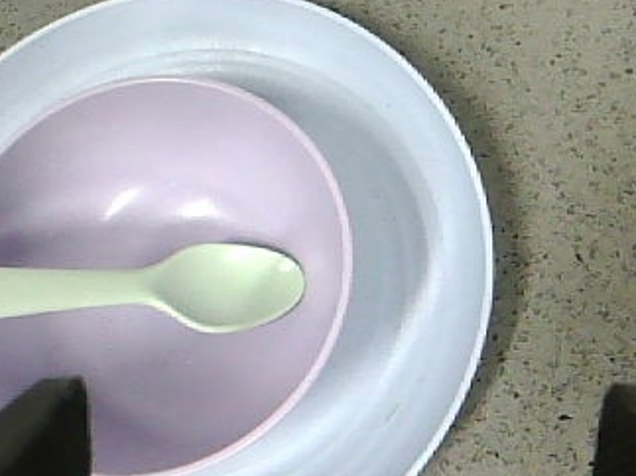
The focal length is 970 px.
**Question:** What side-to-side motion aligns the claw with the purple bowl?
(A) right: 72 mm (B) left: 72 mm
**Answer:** (B)

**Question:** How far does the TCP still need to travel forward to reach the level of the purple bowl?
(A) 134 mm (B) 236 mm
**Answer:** (B)

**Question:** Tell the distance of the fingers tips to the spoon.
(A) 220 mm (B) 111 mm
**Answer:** (A)

